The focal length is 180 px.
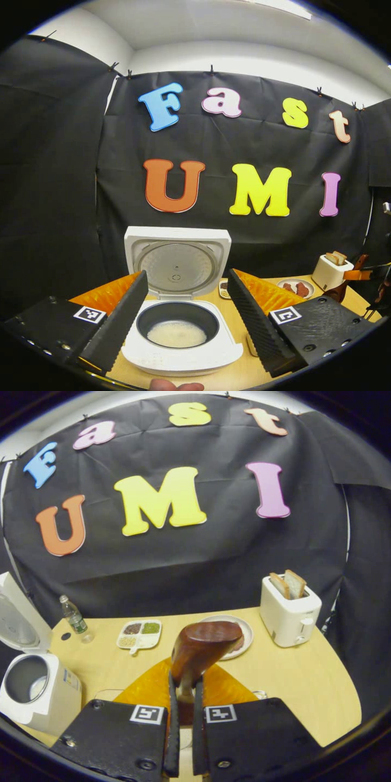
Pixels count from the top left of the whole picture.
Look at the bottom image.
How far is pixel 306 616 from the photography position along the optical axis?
386 mm

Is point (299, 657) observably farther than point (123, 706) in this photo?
Yes

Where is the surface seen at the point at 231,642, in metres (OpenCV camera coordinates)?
(0.016, 0.028, 0.073)

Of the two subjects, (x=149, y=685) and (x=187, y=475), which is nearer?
(x=149, y=685)

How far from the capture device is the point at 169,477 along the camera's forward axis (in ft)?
1.974

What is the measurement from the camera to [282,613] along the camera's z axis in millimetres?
427

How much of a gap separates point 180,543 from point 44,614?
940 millimetres

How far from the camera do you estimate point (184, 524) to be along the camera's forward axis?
69.6 cm

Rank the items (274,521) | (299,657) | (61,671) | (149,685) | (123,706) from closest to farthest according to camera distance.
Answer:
1. (123,706)
2. (149,685)
3. (61,671)
4. (299,657)
5. (274,521)

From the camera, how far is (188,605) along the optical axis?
83.7 cm

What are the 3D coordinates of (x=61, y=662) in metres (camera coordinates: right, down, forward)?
(-0.333, 0.218, 0.303)

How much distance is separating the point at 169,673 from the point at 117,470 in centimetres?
85.9

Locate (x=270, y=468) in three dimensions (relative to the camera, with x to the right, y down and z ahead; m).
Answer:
(0.356, -0.606, 0.564)

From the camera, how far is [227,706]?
0.064m

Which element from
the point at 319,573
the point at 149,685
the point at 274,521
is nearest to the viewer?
the point at 149,685

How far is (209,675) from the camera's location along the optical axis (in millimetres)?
107

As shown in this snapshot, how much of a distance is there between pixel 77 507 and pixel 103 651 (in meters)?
0.717

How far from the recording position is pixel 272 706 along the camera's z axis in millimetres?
59

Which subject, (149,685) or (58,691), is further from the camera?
(58,691)

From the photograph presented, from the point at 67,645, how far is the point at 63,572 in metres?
0.417

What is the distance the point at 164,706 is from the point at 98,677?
0.503m

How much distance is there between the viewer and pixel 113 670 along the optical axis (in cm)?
44.0

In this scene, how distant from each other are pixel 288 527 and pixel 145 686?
843mm
